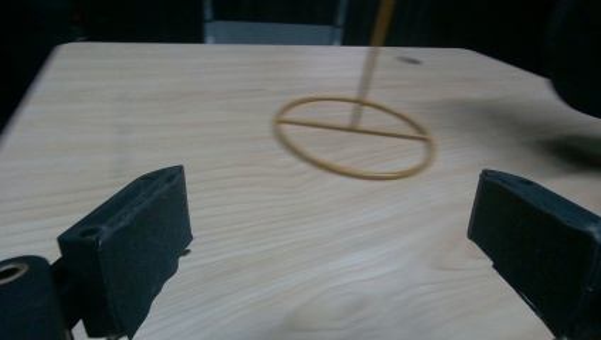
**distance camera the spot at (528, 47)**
I'd say 50.8 in.

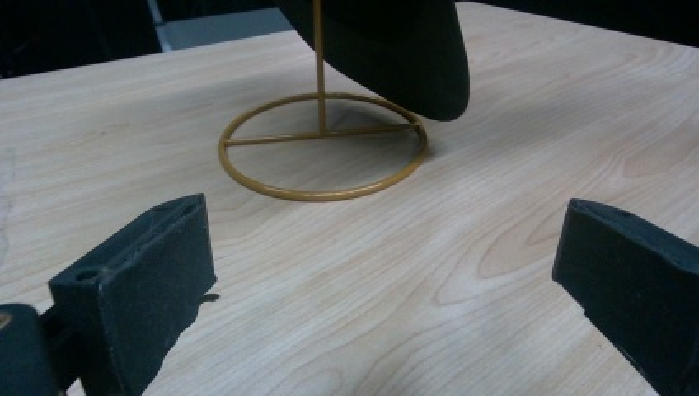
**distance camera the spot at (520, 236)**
I'd say 7.7 in.

